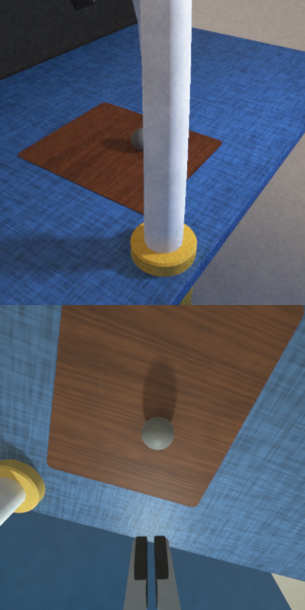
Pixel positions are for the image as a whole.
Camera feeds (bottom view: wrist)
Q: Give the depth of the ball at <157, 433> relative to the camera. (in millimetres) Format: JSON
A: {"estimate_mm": 226}
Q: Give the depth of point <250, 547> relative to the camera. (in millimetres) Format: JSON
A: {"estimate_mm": 372}
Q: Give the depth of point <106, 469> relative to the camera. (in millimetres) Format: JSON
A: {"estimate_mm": 296}
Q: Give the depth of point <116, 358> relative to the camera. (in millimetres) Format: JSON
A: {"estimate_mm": 229}
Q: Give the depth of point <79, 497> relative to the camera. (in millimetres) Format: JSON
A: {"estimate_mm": 323}
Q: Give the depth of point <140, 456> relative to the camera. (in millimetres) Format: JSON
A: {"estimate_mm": 286}
